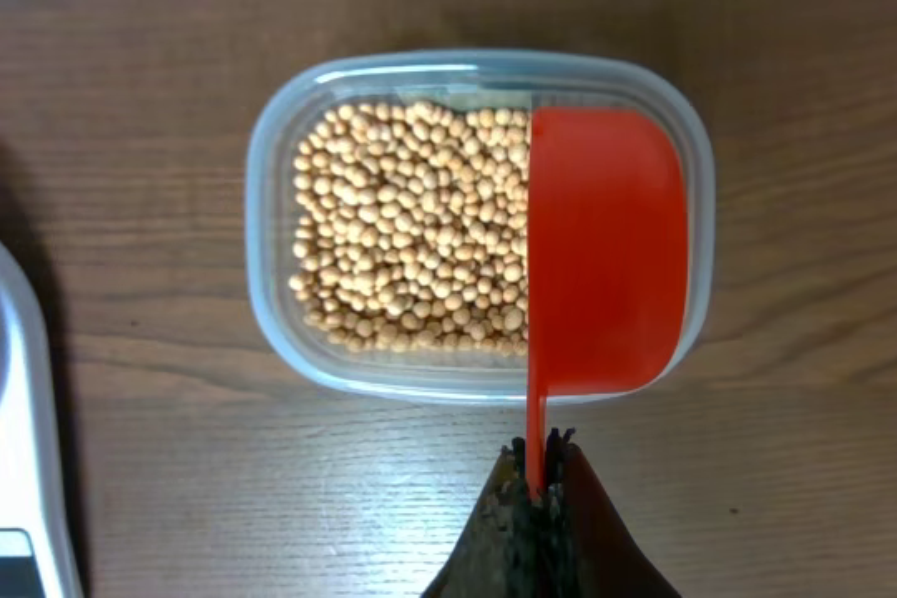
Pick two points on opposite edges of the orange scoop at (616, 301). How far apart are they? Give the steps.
Actual size ≈ 2.7 cm
Edge pixels: (531, 301), (684, 302)
Size in the image = √((684 − 531)² + (302 − 301)²) = 153 px
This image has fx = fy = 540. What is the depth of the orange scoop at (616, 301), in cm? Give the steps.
Depth = focal length × actual size / size in the image = 540 × 2.7 / 153 = 9.5 cm
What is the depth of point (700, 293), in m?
0.185
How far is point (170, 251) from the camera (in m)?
0.260
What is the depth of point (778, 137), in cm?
24.9
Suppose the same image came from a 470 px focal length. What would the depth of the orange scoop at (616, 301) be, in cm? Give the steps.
Depth = focal length × actual size / size in the image = 470 × 2.7 / 153 = 8.3 cm
